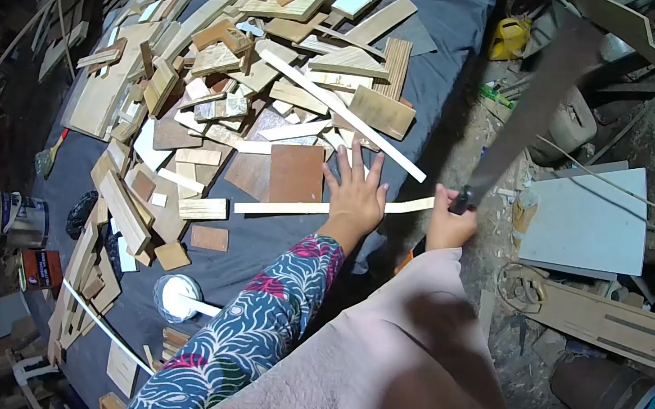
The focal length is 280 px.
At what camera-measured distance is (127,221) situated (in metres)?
0.445

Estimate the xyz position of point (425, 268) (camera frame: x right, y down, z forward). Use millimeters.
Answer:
(131, 86, 346)

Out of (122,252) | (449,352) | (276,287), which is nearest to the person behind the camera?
(276,287)

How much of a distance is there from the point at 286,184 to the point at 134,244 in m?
0.325

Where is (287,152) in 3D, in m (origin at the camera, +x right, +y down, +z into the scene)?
(-0.068, -0.087, 0.452)

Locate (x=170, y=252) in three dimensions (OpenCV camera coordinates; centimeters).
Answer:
(-31.1, 9.0, 47.4)

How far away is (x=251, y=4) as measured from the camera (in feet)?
1.616

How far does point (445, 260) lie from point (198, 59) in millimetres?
558

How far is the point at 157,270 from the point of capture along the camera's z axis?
0.503 meters

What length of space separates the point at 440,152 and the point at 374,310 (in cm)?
102.6

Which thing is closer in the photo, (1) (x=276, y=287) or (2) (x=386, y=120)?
(1) (x=276, y=287)

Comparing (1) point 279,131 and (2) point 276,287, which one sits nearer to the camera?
(2) point 276,287

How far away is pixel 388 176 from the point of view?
0.459 m

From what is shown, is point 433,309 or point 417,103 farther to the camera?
point 417,103

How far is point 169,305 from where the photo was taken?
0.453 m

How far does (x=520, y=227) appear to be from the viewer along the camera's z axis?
104.1cm

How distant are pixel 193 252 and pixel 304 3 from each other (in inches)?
21.11

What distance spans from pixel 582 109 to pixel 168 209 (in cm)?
148.4

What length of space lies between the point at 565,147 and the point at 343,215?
102.8cm

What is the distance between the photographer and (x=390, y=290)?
0.364 m

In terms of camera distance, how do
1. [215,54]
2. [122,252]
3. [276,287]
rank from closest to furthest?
[276,287], [215,54], [122,252]

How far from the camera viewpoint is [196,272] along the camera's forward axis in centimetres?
48.4

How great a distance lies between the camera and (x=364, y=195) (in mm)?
439
